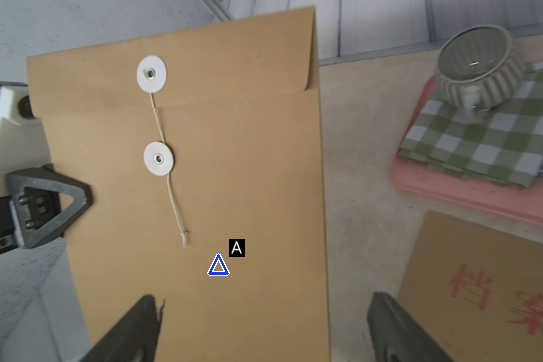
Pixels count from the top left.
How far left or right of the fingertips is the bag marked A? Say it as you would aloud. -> four centimetres left
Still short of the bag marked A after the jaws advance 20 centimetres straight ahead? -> no
